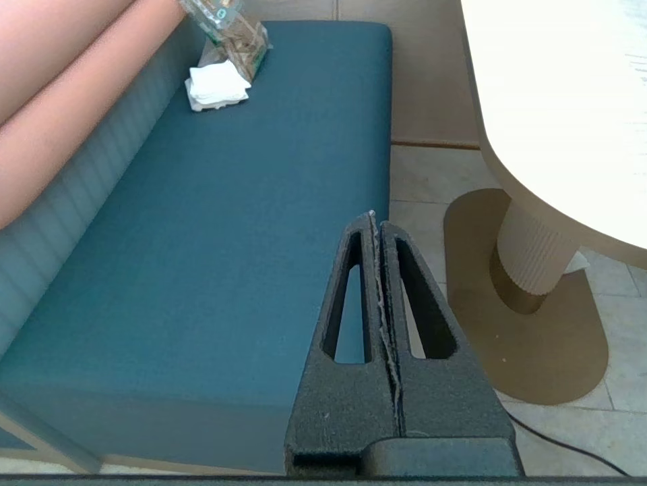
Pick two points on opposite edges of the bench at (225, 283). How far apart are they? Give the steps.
True size ~ 128.7 cm
Opposite edges: (114, 456), (389, 31)
Size in the image = sqrt((389 - 114)**2 + (456 - 31)**2) = 506 px
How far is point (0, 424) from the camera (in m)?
0.689
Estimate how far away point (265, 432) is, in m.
0.649
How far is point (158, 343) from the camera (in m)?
0.628
